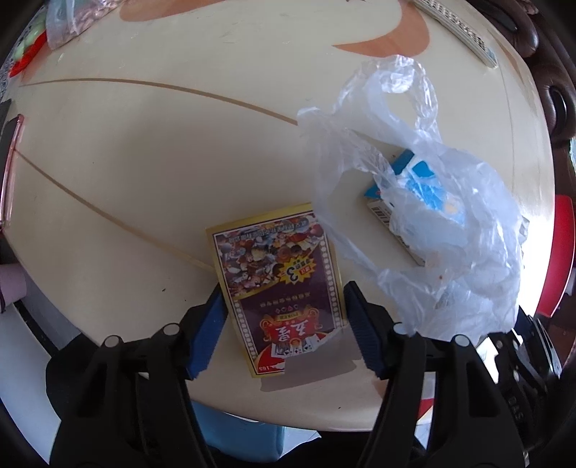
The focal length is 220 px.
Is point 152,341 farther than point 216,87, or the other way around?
point 216,87

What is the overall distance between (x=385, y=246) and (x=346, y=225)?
0.098 ft

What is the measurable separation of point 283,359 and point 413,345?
0.069m

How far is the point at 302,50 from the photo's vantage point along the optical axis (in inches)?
4.71

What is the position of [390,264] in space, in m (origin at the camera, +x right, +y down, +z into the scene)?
(0.065, 0.021, 0.131)

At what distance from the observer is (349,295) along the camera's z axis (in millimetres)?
105

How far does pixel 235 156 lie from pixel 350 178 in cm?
6.8

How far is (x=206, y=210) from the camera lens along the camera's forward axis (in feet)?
0.396

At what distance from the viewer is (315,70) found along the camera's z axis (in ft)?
0.398

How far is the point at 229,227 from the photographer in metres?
0.102

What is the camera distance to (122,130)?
11.3 centimetres

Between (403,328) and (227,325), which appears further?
(227,325)

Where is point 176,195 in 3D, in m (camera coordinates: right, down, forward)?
(-0.067, -0.021, 0.119)

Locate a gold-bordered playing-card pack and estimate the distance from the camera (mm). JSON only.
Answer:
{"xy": [277, 288], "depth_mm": 103}

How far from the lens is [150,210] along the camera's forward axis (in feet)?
0.386

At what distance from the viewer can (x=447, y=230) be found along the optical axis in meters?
0.062

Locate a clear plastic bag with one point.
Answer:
(425, 223)

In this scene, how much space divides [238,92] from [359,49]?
4.04 inches

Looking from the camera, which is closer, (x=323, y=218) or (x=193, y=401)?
(x=323, y=218)

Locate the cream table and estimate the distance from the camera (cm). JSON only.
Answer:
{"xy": [144, 162], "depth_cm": 11.6}
